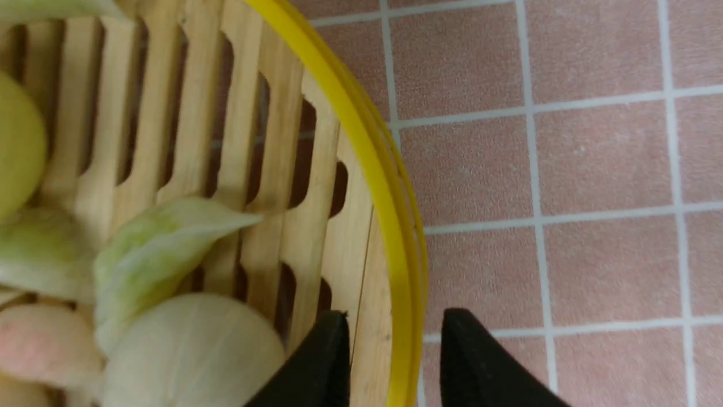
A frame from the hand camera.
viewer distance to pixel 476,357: 9.1 cm
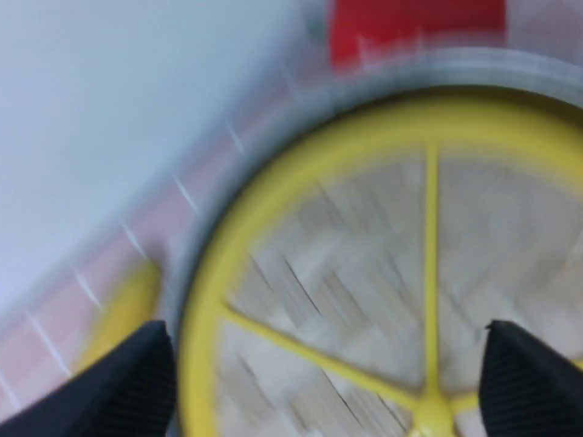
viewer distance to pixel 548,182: 20.7 cm
